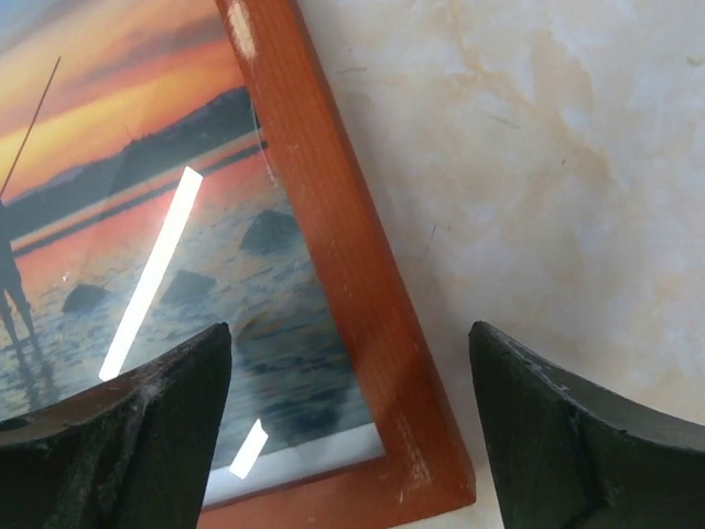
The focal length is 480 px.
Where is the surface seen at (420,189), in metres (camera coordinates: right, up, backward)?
(0.021, 0.024, -0.151)

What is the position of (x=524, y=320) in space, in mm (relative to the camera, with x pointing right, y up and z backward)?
(54, -17, -146)

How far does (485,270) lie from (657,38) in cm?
8.3

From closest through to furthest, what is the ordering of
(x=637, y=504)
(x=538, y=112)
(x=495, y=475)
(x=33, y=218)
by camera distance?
(x=637, y=504), (x=495, y=475), (x=538, y=112), (x=33, y=218)

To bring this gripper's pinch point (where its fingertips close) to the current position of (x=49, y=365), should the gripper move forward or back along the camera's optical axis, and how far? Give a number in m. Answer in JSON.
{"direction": "forward", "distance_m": 0.023}

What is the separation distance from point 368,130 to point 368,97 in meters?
0.01

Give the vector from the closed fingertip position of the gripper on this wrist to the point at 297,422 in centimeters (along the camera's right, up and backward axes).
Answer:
(-1.7, -3.0, -0.6)

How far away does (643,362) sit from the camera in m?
0.14

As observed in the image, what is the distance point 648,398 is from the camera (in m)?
0.14

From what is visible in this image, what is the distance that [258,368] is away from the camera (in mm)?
156

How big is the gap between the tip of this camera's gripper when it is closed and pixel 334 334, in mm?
5

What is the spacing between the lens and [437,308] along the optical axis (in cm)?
15.2

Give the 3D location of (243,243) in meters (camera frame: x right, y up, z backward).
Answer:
(-0.035, 0.007, -0.154)

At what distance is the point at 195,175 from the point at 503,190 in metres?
0.10

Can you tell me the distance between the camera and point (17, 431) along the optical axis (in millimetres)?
68

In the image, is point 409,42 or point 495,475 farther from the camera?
point 409,42

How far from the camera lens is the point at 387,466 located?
0.14 m

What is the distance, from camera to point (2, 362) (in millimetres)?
177

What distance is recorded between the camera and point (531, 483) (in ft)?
0.31

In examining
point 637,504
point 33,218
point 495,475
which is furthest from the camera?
point 33,218

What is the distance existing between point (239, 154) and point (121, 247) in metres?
0.05

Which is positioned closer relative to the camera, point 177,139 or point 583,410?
point 583,410

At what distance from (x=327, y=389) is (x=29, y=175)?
0.13 meters

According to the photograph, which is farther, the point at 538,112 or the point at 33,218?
the point at 33,218

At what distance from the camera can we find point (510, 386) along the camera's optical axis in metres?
0.11

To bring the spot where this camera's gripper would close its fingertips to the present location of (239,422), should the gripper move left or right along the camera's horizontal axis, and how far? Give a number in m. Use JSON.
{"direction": "left", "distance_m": 0.037}

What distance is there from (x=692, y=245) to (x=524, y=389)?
79mm
